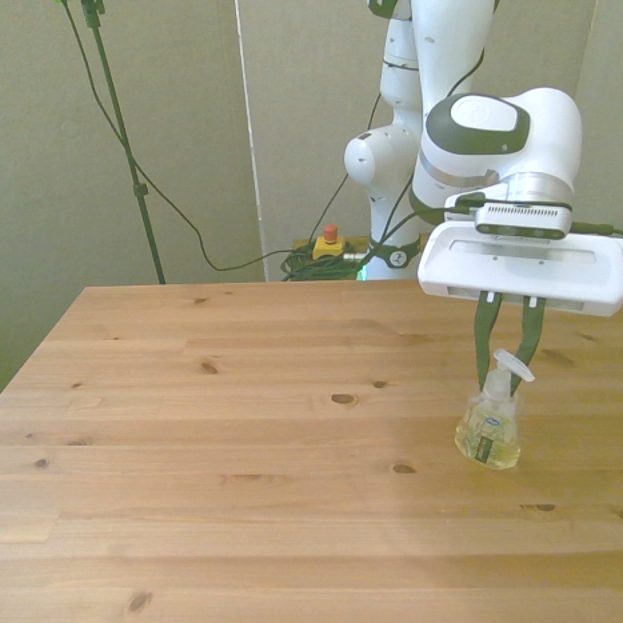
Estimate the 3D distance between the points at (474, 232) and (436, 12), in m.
0.30
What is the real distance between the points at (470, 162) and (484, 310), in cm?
16.2
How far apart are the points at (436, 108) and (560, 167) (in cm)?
14.5
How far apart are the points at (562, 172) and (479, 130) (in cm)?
9.6
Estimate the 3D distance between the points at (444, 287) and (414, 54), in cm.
33.7
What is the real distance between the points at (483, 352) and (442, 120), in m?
0.25
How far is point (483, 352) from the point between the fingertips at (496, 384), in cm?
3.3
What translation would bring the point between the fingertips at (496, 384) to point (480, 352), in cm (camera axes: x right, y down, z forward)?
-1.3, -3.1, 0.7
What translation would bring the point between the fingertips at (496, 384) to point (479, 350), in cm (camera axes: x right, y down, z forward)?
-1.4, -3.3, 0.8
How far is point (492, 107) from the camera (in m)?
0.55
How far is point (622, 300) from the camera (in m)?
0.49
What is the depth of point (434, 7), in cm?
64.3
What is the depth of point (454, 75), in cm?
70.1
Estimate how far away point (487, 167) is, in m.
0.57
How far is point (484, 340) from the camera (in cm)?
51.8
